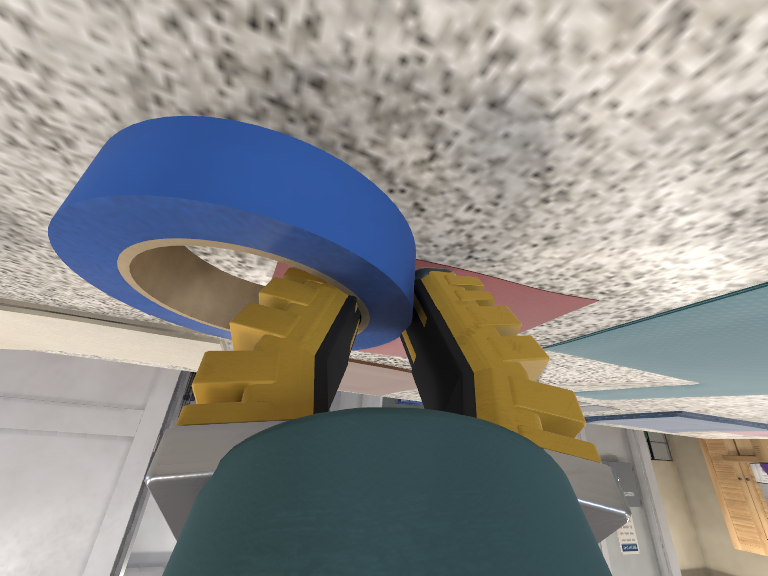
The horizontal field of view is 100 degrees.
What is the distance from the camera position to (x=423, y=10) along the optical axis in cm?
8.0

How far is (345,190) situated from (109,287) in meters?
0.094

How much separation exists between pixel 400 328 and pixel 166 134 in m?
0.090

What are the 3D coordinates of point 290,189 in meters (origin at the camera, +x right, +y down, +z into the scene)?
(-0.021, -0.022, 0.073)

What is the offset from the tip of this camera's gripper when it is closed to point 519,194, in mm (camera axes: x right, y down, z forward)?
(56, -48, 16)

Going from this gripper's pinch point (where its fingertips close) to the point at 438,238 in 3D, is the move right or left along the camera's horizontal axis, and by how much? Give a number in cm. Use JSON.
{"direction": "right", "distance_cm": 2.8}

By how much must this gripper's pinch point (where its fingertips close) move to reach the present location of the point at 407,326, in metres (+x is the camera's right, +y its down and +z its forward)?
(0.008, 0.005, 0.001)

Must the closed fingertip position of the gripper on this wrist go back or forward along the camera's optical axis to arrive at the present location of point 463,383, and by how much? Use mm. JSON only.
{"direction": "back", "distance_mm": 41}

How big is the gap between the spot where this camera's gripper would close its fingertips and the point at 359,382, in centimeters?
44.8

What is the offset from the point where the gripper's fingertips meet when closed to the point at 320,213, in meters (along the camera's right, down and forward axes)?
(-0.015, -0.027, -0.043)

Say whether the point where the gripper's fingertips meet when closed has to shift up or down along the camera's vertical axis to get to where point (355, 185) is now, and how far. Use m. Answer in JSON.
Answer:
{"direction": "up", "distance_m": 0.036}

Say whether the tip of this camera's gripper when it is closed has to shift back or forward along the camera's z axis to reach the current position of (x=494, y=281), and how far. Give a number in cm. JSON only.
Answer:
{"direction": "forward", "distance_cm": 8.3}

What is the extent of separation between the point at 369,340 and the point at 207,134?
0.093 m

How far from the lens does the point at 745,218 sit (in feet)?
0.452

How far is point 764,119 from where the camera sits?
99 millimetres

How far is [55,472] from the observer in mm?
1620

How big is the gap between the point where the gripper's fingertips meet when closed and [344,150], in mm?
63

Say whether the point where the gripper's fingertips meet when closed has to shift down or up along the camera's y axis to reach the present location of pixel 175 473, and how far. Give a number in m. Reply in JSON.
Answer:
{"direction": "down", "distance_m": 0.018}

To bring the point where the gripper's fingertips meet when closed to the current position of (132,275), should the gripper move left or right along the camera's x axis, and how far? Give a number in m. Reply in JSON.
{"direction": "left", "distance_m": 0.080}

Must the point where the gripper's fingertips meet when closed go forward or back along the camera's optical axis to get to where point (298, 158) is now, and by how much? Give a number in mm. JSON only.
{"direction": "back", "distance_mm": 41}
